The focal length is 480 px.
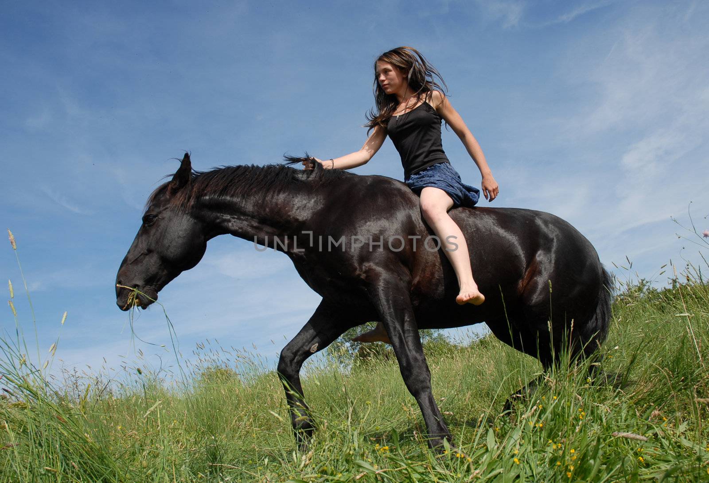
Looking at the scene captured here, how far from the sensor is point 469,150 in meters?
4.24

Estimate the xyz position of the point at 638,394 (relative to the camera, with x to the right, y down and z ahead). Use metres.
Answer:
(1.88, 1.01, 3.18)

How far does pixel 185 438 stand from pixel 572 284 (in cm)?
358

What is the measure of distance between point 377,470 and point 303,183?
8.08 ft

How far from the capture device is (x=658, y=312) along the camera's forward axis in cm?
661

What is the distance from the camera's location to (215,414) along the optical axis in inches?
219

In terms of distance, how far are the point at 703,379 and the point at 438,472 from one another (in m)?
2.34

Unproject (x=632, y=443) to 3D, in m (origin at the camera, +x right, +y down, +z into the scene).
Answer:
(1.30, 0.95, 2.25)

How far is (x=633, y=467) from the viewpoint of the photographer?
189 centimetres

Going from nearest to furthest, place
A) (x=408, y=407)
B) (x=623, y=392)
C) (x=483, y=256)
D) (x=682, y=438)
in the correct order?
(x=682, y=438), (x=623, y=392), (x=483, y=256), (x=408, y=407)

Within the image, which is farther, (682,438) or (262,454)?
(262,454)

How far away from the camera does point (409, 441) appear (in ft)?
10.0

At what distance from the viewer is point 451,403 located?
4852 mm

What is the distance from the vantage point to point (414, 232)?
359cm

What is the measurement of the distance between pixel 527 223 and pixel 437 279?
1.02 m

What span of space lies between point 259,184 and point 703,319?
4300mm

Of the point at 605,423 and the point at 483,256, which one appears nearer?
the point at 605,423

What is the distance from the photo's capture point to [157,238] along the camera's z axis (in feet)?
12.8

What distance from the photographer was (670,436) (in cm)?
228

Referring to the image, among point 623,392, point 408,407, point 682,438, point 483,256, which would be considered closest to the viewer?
point 682,438

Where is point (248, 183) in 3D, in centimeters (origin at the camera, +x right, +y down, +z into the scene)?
(-87, -47, 391)

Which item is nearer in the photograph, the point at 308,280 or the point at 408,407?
the point at 308,280

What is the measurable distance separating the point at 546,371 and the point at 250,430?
3288 mm
